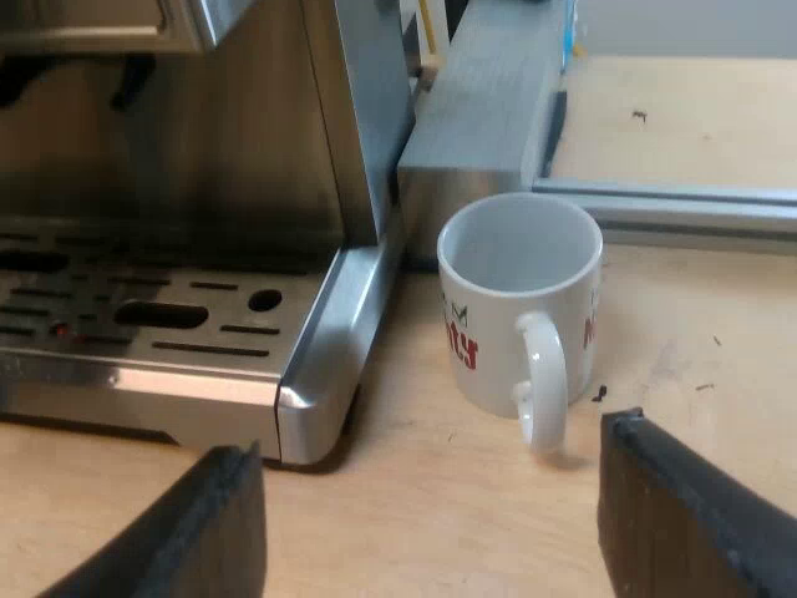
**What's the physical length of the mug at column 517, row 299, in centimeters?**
11.8

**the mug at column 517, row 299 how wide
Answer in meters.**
0.076

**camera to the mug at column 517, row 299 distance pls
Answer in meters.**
0.348

